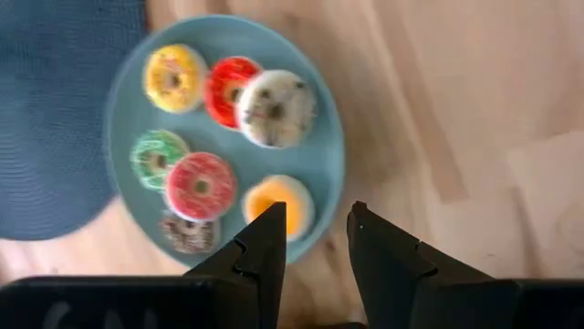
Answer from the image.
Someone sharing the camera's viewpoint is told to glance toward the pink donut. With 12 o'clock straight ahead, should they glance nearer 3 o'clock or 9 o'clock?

9 o'clock

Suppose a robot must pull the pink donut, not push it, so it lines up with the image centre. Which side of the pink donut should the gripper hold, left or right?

right

